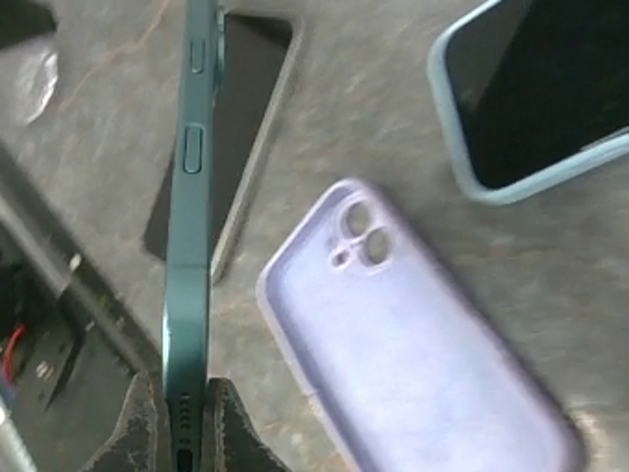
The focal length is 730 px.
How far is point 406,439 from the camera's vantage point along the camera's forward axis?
28.8cm

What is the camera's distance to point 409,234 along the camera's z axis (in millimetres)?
302

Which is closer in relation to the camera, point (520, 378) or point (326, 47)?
point (520, 378)

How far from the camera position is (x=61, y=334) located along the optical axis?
1.537 ft

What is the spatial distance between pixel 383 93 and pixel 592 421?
162mm

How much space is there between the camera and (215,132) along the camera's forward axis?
398mm

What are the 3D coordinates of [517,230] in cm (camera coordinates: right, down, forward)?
(7.2, -0.1, 27.8)

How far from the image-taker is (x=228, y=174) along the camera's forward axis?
0.38 meters

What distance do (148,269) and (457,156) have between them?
0.21 meters

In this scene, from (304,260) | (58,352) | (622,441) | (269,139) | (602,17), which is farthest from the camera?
(58,352)

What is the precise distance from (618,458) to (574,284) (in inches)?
2.28

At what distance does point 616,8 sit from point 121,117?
1.055 feet

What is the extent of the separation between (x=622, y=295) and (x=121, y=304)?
0.29 m

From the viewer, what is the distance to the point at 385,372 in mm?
301

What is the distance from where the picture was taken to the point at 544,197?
273 mm

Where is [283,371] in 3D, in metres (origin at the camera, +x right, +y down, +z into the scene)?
(-0.015, 0.064, 0.340)

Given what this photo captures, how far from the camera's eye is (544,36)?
10.73 inches

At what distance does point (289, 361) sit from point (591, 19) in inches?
7.20

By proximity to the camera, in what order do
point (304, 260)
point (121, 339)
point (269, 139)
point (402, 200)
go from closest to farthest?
point (402, 200)
point (304, 260)
point (269, 139)
point (121, 339)

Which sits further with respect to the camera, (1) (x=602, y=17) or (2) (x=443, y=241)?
(2) (x=443, y=241)

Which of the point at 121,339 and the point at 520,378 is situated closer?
the point at 520,378

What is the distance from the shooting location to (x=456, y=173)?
0.983 ft

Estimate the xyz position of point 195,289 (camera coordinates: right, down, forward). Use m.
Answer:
(-0.020, 0.009, 0.118)
